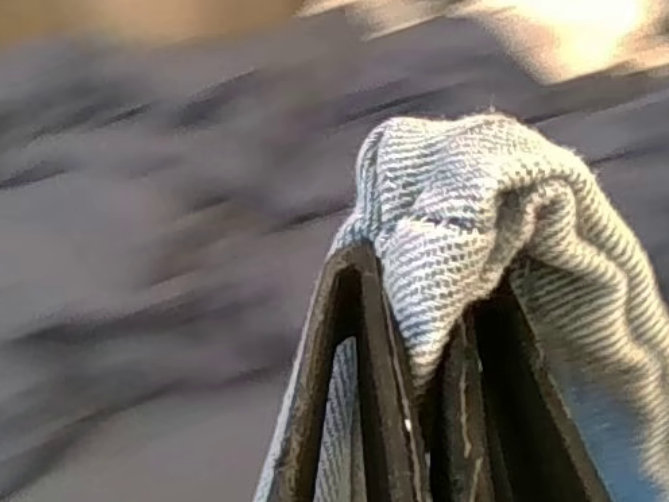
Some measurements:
What is the depth value of the surface at (182, 255) (cm)?
Around 90.6 cm
What is the depth value of the surface at (112, 396) (cm)?
Around 85.9 cm
What is the depth value of the surface at (39, 470) (cm)?
Around 82.3 cm
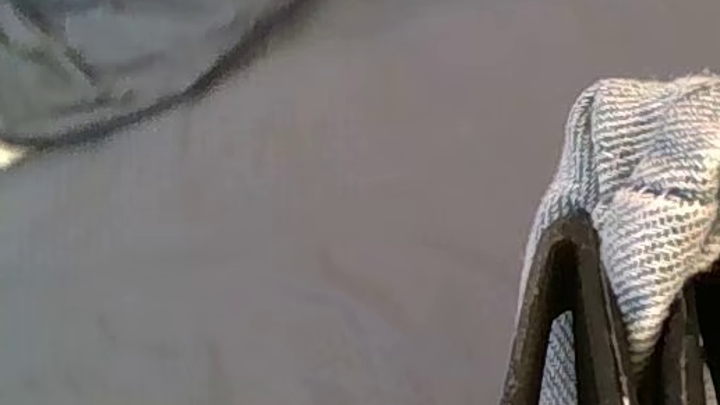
What is the depth value of the surface at (627, 37) (cm)?
Around 58.4 cm
What is the depth value of the surface at (198, 236) (cm)?
Around 57.3 cm
What is the depth value of the surface at (249, 50) (cm)?
Around 65.7 cm
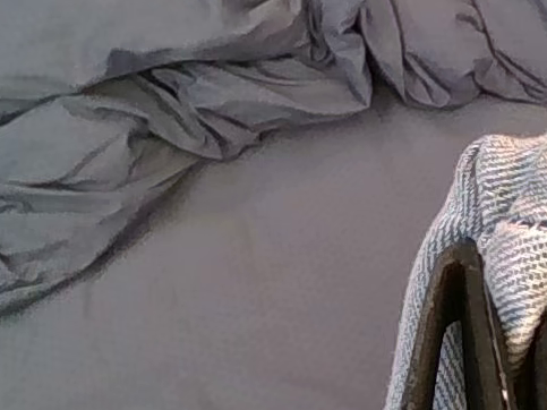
What is the depth value of the surface at (157, 199) (cm)?
Around 69.7 cm
What is the depth value of the surface at (90, 189) (cm)?
Around 66.3 cm
What is the depth value of the surface at (10, 84) (cm)?
Around 65.8 cm
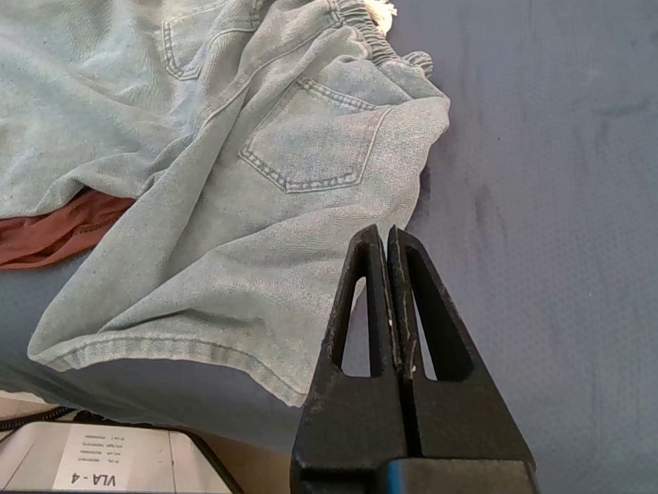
What is the depth value of the surface at (575, 151) (cm)?
Around 45.8 cm
What is the depth value of the surface at (412, 92) (cm)?
Around 44.3 cm
What is the depth value of the surface at (378, 93) (cm)?
Around 45.0 cm
